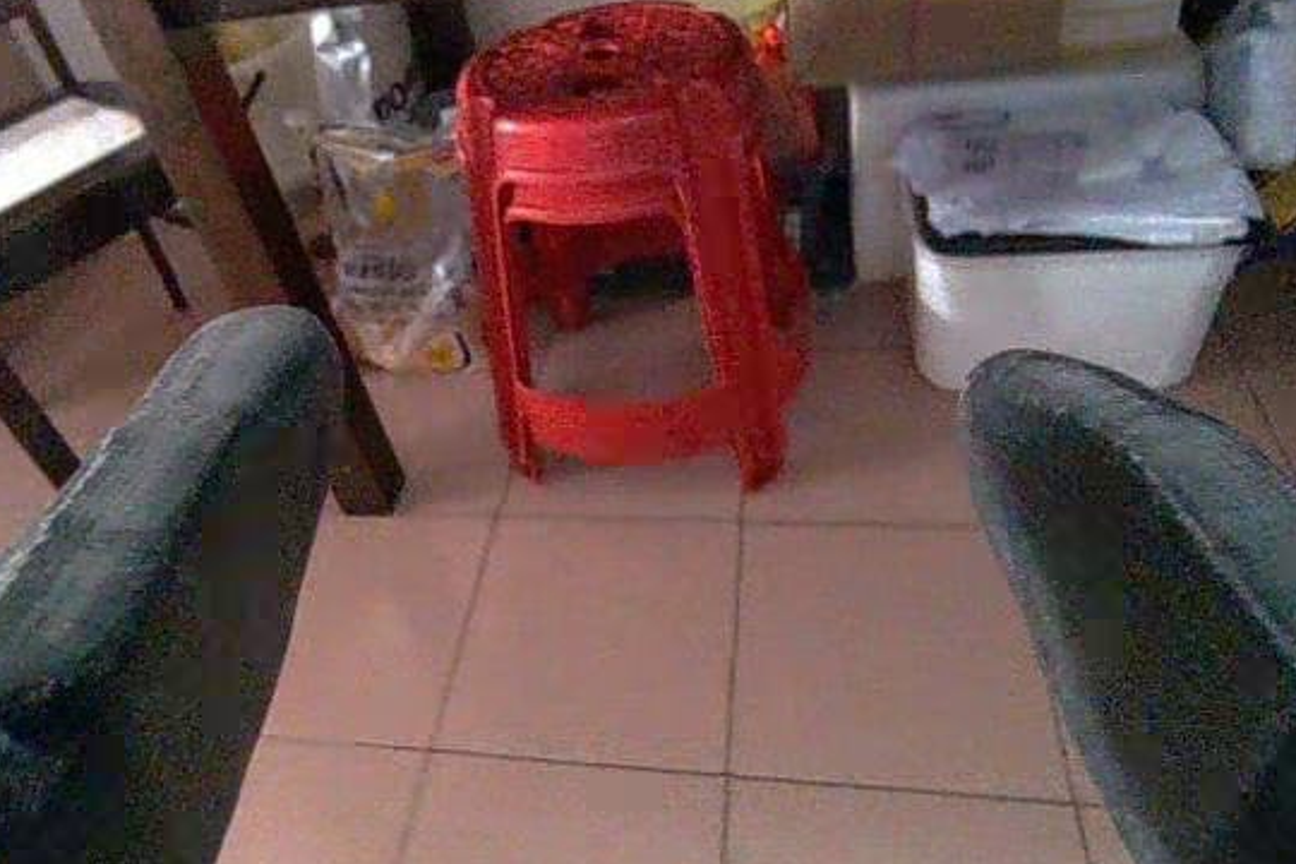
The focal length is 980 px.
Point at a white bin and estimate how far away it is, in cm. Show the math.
Pixel: (1131, 310)
Edges: (914, 303), (1208, 325)
Span in pixels = sqrt((1208 - 914)^2 + (325 - 303)^2) = 295 px
Actual span ≈ 29.3 cm
Distance from the camera = focal length * actual span / span in pixels = 980 * 29.3 / 295 = 97.3 cm
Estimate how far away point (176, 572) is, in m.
0.063
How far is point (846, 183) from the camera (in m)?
1.243
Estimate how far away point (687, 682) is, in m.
0.914
